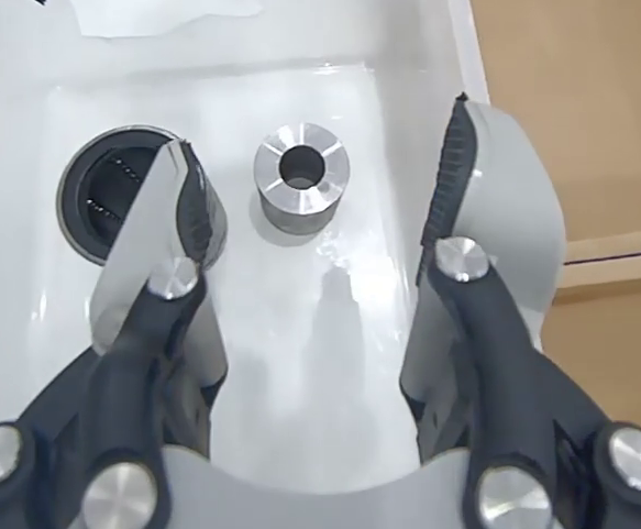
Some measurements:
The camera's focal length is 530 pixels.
Operator: Find out if the silver metal bushing at pixel (300, 175) is farther than 15cm from the camera
Robot: yes
Operator: Find out if point (267, 167) is farther than 10cm from the camera
Robot: yes
Operator: Find out if point (25, 242) is farther than 10cm from the camera
Robot: yes
Operator: Find out if point (183, 282) is farther than 20cm from the camera
Robot: no
Operator: Find out if point (223, 459) is farther than 11cm from the camera
Robot: yes
Operator: Find out if point (330, 233) is farther than 13cm from the camera
Robot: yes
